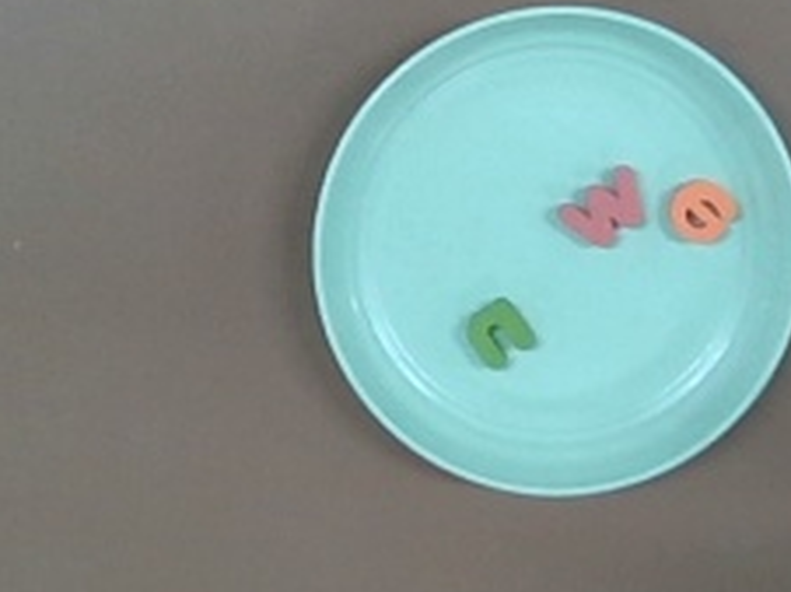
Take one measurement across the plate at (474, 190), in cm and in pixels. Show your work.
Actual size ≈ 19.9 cm
Edge pixels: (561, 8), (561, 495)
Apparent size = 495 - 8 = 487 px
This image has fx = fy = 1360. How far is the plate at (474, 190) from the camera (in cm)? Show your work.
Distance from the camera = focal length · actual size / apparent size = 1360 · 19.9 / 487 = 55.6 cm
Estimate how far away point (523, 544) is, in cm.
59.2
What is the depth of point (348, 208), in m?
0.549
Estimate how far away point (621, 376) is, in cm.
57.1
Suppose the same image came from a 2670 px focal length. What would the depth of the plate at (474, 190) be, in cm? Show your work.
Distance from the camera = focal length · actual size / apparent size = 2670 · 19.9 / 487 = 109.1 cm
